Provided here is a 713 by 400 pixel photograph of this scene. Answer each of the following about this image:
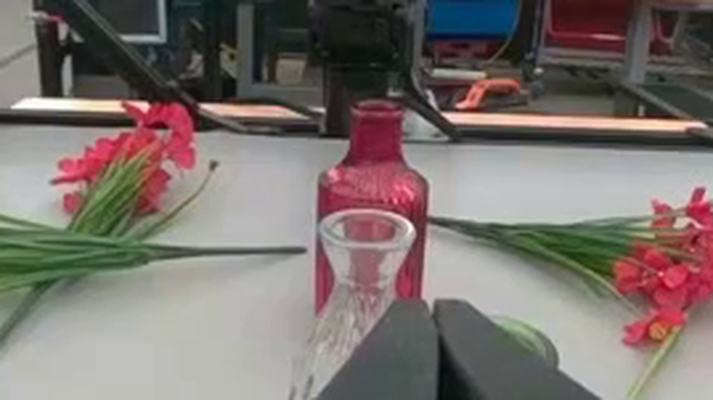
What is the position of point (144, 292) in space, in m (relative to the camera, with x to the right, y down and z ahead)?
(-0.125, 0.055, 0.506)

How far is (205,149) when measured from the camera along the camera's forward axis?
0.726m

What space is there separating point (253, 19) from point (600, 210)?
2.269 metres

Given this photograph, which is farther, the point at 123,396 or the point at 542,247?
the point at 542,247

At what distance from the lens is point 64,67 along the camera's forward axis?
9.137 ft

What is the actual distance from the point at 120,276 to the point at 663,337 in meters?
0.318

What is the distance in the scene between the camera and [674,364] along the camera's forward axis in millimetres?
455

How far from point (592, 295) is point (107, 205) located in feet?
1.051

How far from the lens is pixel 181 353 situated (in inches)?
17.64

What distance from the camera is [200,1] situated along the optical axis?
2.702 meters

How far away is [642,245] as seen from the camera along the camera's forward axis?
530 millimetres

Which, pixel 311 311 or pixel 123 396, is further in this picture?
pixel 311 311

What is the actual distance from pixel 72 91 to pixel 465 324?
2.905m

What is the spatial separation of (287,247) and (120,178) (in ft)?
0.434

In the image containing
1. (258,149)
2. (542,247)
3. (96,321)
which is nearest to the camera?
(96,321)

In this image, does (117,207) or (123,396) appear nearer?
(123,396)

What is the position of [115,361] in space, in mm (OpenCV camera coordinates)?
(-123, 82, 438)

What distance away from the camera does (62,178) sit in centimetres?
63.0

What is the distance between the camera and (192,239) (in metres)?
0.572

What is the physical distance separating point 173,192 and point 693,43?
3115mm

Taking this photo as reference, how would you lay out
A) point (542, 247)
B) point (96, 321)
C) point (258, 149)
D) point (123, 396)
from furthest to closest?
point (258, 149)
point (542, 247)
point (96, 321)
point (123, 396)

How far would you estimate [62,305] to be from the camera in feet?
1.593

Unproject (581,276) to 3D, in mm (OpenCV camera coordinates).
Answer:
(142, 49, 544)
